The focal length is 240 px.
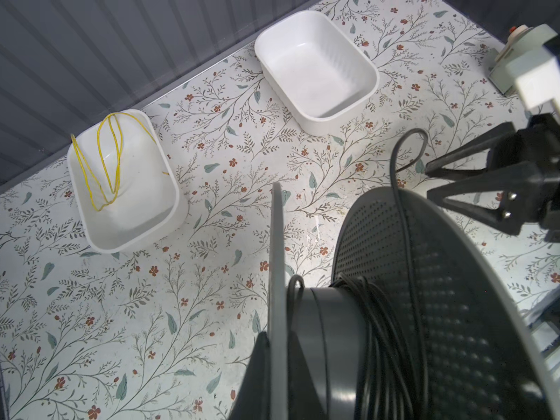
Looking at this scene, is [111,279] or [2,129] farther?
[2,129]

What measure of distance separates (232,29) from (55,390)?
2.433 feet

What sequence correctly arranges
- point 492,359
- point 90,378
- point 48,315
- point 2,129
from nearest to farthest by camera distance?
point 492,359 < point 90,378 < point 48,315 < point 2,129

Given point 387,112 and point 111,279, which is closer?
point 111,279

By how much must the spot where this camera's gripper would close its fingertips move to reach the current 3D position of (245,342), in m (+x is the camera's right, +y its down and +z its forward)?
(-0.051, 0.143, 0.275)

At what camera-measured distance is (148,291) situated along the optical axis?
40.4cm

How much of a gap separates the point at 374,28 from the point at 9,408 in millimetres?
957

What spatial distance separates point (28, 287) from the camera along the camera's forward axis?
421 mm

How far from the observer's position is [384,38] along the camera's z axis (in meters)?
0.533

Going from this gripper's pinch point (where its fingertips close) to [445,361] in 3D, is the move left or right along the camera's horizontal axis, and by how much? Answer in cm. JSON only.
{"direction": "right", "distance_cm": 6.4}

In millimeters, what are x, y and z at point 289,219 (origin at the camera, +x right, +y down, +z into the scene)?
(16, 16, 424)

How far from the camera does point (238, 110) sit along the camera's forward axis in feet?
1.655

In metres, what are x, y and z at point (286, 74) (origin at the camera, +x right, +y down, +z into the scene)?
(0.014, -0.278, 0.519)

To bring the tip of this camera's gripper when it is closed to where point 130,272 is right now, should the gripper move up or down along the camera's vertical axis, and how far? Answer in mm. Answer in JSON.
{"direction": "down", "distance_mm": 53}

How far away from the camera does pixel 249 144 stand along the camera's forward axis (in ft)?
1.567

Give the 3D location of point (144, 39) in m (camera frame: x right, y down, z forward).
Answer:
(-0.276, -0.323, 0.473)

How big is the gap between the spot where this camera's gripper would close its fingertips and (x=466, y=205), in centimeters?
24.6

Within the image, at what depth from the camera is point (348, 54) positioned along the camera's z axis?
46.8cm

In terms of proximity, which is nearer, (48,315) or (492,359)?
(492,359)

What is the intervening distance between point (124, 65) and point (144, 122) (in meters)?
0.148

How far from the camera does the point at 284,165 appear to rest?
45.7cm

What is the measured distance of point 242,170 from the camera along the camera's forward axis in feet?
1.511

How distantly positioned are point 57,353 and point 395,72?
79.6cm

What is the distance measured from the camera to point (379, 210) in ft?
0.469

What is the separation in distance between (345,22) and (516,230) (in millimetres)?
545

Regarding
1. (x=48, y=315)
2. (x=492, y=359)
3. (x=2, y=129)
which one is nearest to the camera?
(x=492, y=359)

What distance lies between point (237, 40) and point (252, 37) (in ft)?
0.128
